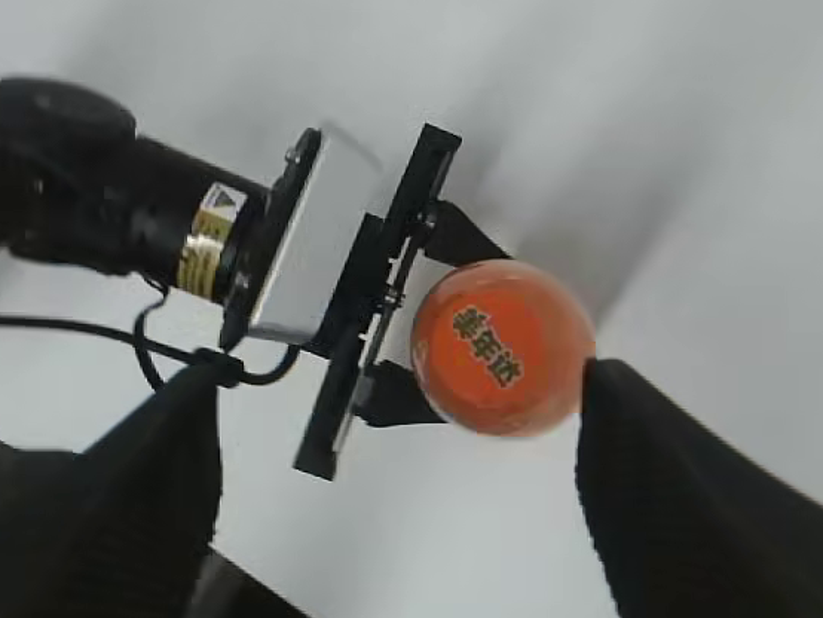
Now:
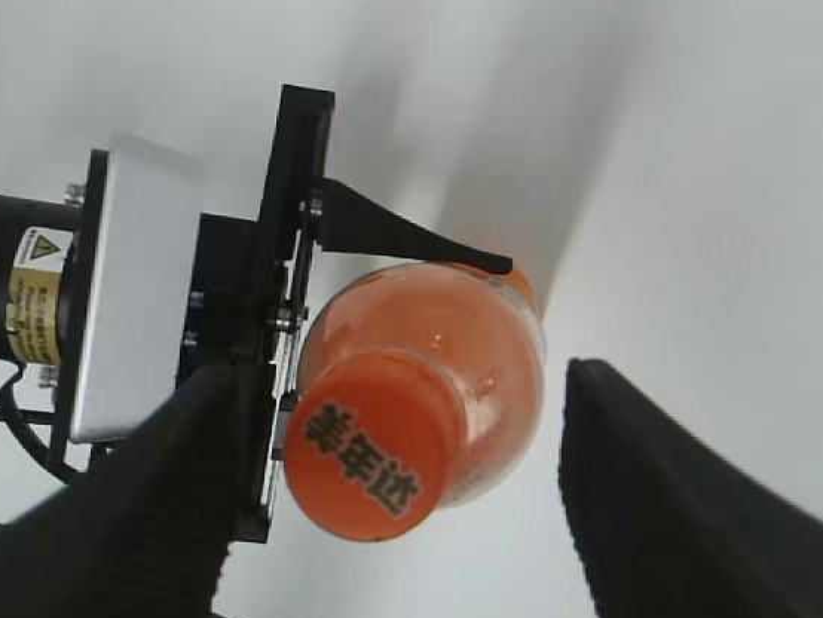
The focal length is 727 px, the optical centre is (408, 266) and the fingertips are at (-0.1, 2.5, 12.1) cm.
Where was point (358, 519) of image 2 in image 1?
[477, 386]
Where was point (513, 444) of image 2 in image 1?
[550, 415]
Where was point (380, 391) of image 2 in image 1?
[509, 303]
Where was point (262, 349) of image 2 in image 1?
[363, 319]
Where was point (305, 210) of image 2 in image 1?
[421, 220]
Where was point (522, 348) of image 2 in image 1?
[584, 337]
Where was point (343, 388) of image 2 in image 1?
[483, 298]
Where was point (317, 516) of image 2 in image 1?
[448, 379]
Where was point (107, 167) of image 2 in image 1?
[321, 142]
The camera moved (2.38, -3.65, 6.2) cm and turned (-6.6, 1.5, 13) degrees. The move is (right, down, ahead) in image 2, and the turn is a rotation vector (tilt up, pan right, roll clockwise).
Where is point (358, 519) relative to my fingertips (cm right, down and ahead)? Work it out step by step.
In image 1: (477, 386)
Lens distortion: small
Corrected for the turn = (477, 386) rotated by (6.6, -1.5, -13) degrees = (473, 286)
Disparity in y = 286 − 519 = -233 px
Pixels from centre = 286 − 266 = 20 px
Depth = (focal length × move down − pixels from centre × move ahead) ÷ disparity = (727 × (-3.65) − 20 × 6.2) ÷ (-233) = (-2653.55 − 124) ÷ (-233) = -2777.55 ÷ (-233) = 11.9 cm
Right of the camera = (x − centre x) × depth ÷ focal length = (358 − 408) × 11.9 ÷ 727 = -0.8 cm
Down from the camera = (y − centre y) × depth ÷ focal length = (519 − 266) × 11.9 ÷ 727 = 4.1 cm
Offset = (right, down, depth) − fingertips = (-0.8, 4.1, 11.9) − (-0.1, 2.5, 12.1) = (-0.7, 1.6, -0.2) cm
Is that point where the fingertips would close? maybe
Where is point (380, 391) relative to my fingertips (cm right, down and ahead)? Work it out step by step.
In image 1: (509, 303)
Lens distortion: small
Corrected for the turn = (509, 303) rotated by (6.6, -1.5, -13) degrees = (486, 198)
Disparity in y = 198 − 391 = -193 px
Pixels from centre = 198 − 266 = -68 px
Depth = (focal length × move down − pixels from centre × move ahead) ÷ disparity = (727 × (-3.65) − (-68) × 6.2) ÷ (-193) = (-2653.55 − (-421.6)) ÷ (-193) = -2231.95 ÷ (-193) = 11.6 cm
Right of the camera = (x − centre x) × depth ÷ focal length = (380 − 408) × 11.6 ÷ 727 = -0.4 cm
Down from the camera = (y − centre y) × depth ÷ focal length = (391 − 266) × 11.6 ÷ 727 = 2.0 cm
Offset = (right, down, depth) − fingertips = (-0.4, 2.0, 11.6) − (-0.1, 2.5, 12.1) = (-0.3, -0.5, -0.5) cm
Is that point where the fingertips would close? yes
